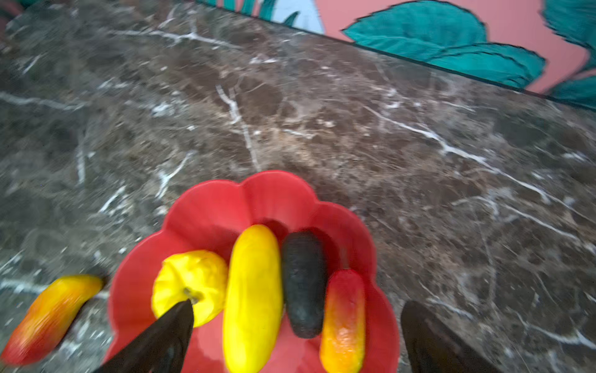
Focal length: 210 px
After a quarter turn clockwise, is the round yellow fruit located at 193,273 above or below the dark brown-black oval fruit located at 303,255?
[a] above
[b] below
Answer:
[a]
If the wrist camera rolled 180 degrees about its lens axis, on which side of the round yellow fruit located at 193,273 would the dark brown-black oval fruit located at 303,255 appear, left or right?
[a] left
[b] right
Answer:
[a]
